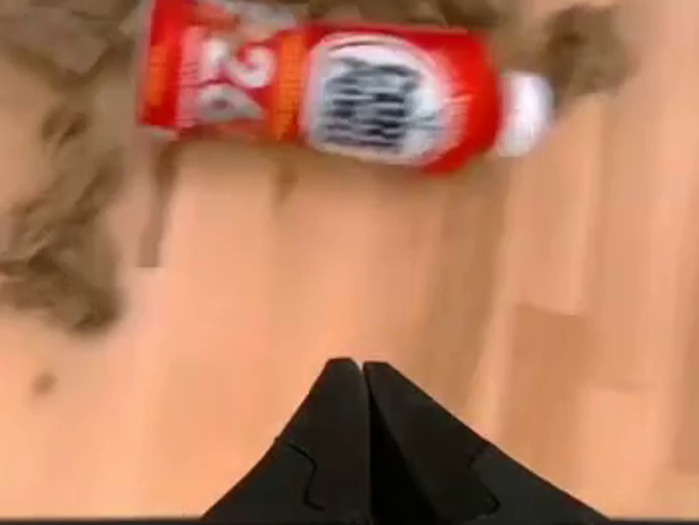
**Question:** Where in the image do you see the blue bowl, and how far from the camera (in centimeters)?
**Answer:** not visible

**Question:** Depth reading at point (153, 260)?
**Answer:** 30.2 cm

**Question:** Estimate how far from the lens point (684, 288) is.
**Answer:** 38.5 cm

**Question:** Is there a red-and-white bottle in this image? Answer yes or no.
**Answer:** yes

